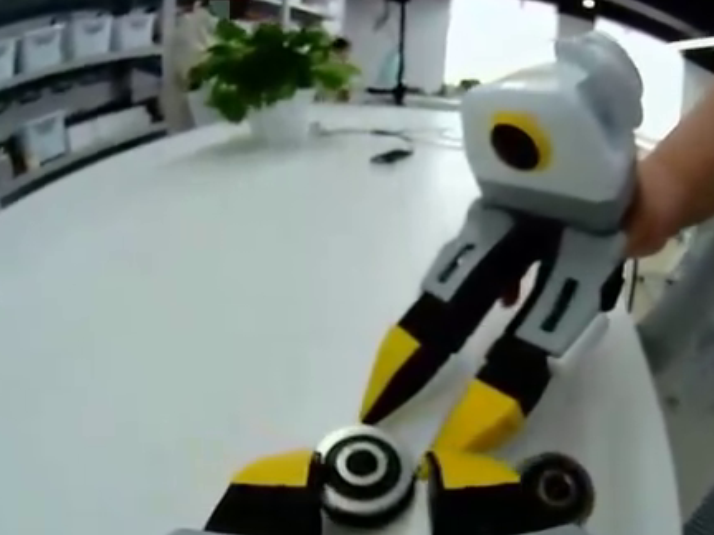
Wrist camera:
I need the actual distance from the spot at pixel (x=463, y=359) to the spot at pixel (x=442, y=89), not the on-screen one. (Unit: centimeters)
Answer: 454.0cm
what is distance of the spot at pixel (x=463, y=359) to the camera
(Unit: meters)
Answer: 0.199m
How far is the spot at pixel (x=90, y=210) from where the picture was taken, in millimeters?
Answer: 443mm
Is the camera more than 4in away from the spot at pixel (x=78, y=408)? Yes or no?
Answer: yes
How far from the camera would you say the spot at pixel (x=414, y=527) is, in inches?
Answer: 4.5in
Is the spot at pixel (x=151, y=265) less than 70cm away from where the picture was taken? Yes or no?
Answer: yes
